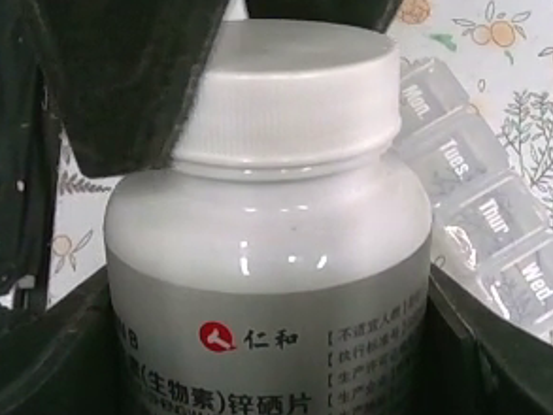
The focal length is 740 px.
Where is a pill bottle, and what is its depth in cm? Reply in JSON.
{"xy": [270, 255], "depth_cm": 9.5}
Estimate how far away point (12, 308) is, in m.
0.301
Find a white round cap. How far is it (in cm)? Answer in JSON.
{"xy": [291, 93], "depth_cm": 9.1}
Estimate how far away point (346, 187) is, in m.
0.099
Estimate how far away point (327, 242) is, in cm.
9.6
